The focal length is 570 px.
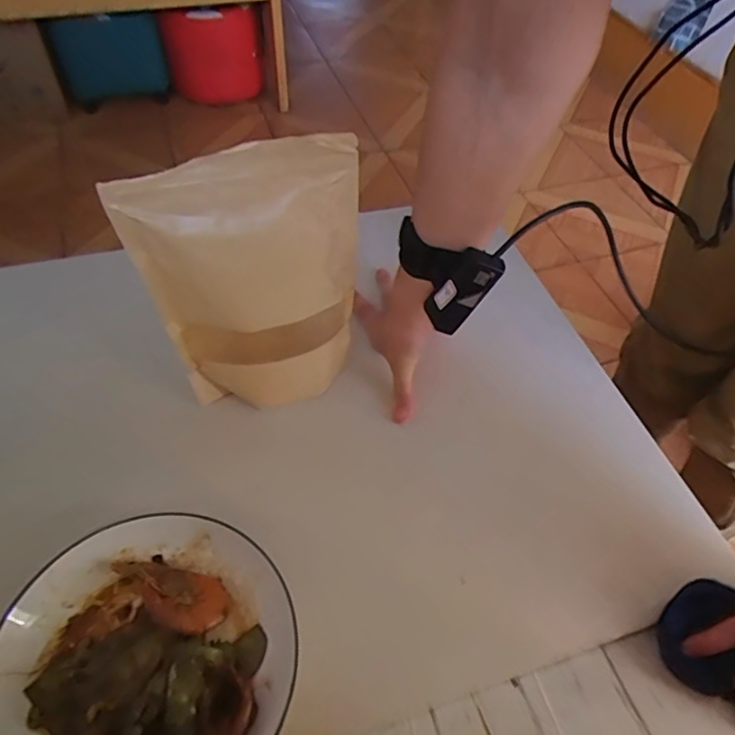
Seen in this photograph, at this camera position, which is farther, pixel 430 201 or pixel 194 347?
pixel 194 347

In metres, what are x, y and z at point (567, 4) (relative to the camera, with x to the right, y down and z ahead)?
(0.107, -0.196, 0.305)

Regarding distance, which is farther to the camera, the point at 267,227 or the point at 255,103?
the point at 255,103

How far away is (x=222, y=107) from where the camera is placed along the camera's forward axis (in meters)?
1.621

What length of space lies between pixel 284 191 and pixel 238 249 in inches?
2.22

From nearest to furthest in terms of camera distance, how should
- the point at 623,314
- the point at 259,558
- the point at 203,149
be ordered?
1. the point at 259,558
2. the point at 623,314
3. the point at 203,149

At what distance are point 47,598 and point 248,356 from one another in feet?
0.763

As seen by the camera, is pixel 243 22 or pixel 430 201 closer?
pixel 430 201

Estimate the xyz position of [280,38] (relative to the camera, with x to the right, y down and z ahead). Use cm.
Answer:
(-25.3, -95.8, 165.2)

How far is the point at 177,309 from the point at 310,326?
10.9 centimetres

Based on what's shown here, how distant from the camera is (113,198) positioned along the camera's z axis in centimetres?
37.8

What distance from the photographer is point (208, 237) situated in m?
0.416

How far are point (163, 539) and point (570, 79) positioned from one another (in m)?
0.429

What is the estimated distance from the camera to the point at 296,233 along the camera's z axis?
43.7 cm

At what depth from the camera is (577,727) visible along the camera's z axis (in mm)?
416

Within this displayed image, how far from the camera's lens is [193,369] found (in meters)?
0.518

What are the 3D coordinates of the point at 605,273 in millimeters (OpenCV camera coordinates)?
(570, -225, 1358)

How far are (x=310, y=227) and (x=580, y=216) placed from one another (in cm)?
122.0

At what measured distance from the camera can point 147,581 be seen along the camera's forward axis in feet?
1.365

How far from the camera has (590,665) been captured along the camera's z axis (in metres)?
0.435

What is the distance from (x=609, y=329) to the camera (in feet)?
4.358

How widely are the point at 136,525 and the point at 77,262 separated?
1.140 feet

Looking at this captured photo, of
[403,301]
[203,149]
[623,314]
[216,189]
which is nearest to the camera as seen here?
[216,189]
